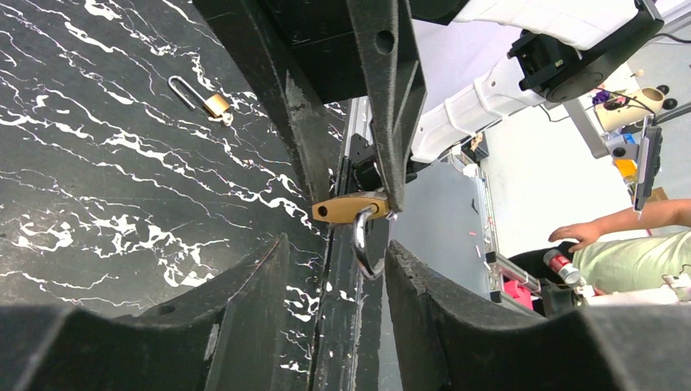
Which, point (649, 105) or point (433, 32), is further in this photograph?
point (649, 105)

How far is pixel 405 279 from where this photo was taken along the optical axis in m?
0.099

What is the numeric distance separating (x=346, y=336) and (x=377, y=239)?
19.4cm

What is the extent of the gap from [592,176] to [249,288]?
2.836 m

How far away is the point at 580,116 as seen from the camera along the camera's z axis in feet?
2.580

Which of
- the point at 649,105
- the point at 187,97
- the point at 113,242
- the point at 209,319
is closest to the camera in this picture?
the point at 209,319

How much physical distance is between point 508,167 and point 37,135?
300.5cm

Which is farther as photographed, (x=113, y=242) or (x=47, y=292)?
(x=113, y=242)

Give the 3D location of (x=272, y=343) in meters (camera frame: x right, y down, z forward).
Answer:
(-0.023, 0.049, 0.120)

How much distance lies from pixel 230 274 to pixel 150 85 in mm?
451

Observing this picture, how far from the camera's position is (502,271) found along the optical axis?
94.0 cm

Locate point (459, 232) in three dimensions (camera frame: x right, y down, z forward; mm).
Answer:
(301, 84, 876)

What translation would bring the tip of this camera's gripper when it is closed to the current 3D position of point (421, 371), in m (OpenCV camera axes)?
(0.022, 0.022, -0.068)

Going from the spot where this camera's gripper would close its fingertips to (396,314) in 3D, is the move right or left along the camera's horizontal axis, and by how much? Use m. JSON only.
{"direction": "right", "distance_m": 0.021}

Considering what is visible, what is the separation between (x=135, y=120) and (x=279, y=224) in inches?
8.95

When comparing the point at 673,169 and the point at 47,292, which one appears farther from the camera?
the point at 673,169

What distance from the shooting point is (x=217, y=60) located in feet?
1.801

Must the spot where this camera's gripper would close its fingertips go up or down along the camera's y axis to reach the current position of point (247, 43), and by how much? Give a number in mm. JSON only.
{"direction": "up", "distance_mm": 86}

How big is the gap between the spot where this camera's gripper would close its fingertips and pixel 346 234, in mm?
455

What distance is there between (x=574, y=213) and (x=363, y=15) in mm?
2669

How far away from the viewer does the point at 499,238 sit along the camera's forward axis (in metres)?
2.624

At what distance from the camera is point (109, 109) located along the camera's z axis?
41.1 centimetres

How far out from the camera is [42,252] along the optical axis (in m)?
0.324

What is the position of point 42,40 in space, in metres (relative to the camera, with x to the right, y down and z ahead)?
(-0.332, -0.178, 0.390)

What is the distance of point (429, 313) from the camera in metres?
0.075

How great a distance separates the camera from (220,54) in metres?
0.558

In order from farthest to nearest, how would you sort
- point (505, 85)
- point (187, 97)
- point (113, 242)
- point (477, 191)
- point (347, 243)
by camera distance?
point (477, 191), point (347, 243), point (187, 97), point (505, 85), point (113, 242)
